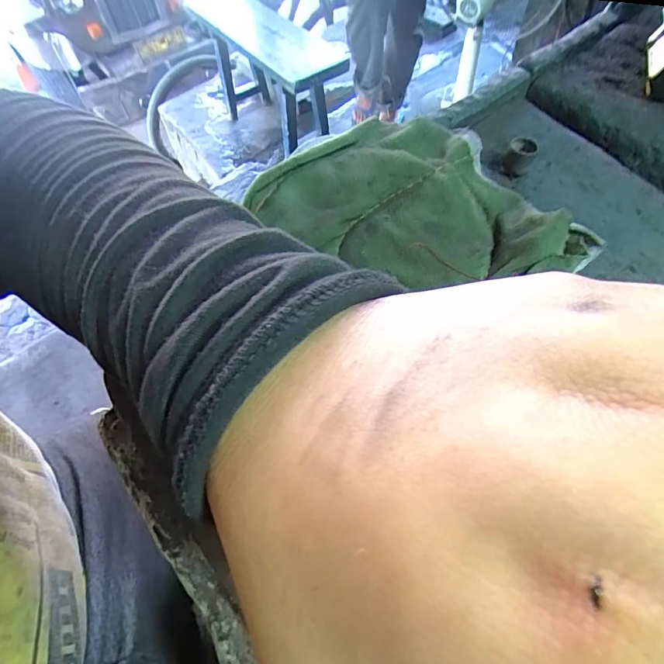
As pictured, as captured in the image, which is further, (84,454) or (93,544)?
(84,454)

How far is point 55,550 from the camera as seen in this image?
24.1 cm

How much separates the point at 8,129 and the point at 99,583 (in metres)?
0.30

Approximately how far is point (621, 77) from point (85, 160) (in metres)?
0.28

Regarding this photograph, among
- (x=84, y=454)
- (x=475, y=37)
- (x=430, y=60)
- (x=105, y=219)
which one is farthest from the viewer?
(x=430, y=60)

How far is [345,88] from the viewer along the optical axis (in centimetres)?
180.0

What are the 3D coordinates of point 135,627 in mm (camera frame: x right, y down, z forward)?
(-142, 214, 311)

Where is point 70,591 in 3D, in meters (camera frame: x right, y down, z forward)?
(-0.147, 0.146, 0.243)

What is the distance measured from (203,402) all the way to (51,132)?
14.4 centimetres

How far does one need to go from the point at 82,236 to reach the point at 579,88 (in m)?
0.27

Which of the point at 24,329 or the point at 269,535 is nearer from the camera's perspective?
the point at 269,535

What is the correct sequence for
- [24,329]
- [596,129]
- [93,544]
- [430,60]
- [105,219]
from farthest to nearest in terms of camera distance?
[430,60]
[24,329]
[93,544]
[596,129]
[105,219]

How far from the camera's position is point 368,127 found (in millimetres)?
221

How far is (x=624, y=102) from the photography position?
235 millimetres

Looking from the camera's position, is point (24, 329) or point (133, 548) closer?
point (133, 548)

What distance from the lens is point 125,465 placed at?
0.623 ft

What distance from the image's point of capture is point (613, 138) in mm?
237

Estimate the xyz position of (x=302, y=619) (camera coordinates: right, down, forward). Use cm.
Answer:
(-0.4, 4.3, 6.5)

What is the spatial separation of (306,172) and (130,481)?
16.1 centimetres

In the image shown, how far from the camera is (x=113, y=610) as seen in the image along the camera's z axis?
31.4 centimetres

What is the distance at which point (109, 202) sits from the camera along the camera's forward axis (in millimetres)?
132

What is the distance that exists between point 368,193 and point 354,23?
1387 millimetres

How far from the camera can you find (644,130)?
23.0 cm
